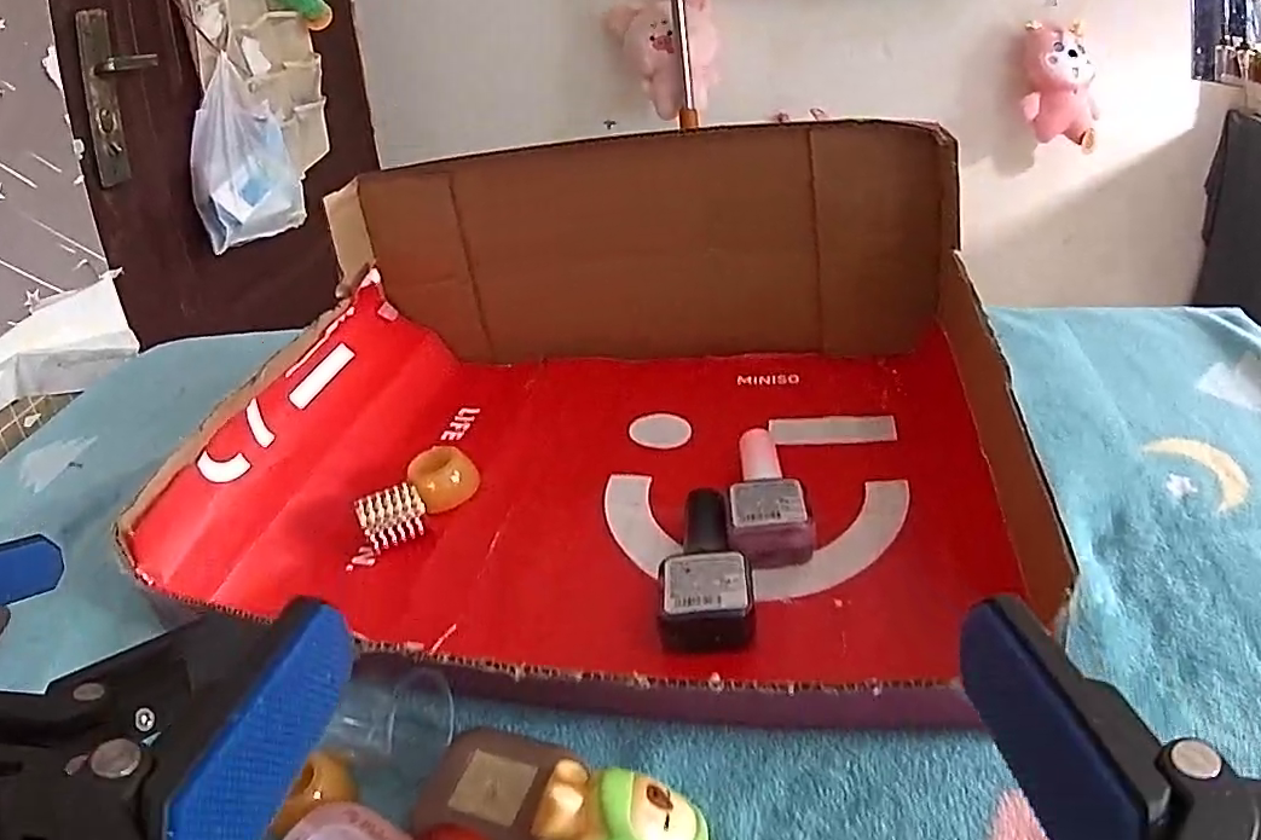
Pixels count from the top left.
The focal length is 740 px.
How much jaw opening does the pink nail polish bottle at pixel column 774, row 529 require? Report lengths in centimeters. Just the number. 3.1
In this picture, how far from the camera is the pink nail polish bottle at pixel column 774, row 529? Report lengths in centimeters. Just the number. 28.0
